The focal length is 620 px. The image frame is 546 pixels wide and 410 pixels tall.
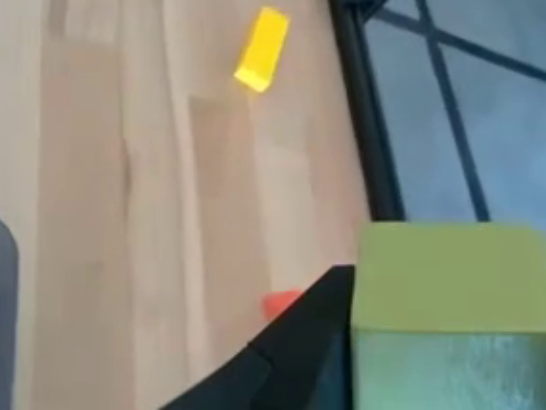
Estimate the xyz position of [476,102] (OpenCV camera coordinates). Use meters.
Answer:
(0.765, -0.387, 2.243)

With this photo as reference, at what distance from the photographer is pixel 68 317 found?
1.148 ft

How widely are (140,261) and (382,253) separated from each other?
299 millimetres

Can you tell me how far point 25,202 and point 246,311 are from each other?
0.463 feet

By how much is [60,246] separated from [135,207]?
51 mm

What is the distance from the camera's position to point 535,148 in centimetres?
234.5

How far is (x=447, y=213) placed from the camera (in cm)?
188.9

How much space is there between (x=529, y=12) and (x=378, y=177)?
2.744 m

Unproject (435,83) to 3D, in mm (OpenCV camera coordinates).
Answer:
(585, -437, 2159)

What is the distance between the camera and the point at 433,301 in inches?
3.41

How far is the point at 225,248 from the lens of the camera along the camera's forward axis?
41.5 cm

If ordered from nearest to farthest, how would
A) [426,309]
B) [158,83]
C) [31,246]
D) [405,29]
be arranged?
1. [426,309]
2. [31,246]
3. [158,83]
4. [405,29]

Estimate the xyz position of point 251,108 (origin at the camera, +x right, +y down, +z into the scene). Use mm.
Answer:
(-14, -73, 477)

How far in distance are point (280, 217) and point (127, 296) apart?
0.125 meters

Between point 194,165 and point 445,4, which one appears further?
point 445,4

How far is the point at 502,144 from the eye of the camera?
2232mm

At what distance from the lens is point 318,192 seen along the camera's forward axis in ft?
1.560

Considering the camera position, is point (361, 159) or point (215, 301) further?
point (361, 159)

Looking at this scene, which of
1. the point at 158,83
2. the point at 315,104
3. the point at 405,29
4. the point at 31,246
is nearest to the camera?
the point at 31,246

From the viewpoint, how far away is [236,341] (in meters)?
0.392

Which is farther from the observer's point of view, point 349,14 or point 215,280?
point 349,14

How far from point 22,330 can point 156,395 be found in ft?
0.251

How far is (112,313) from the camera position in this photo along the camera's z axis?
1.188 ft
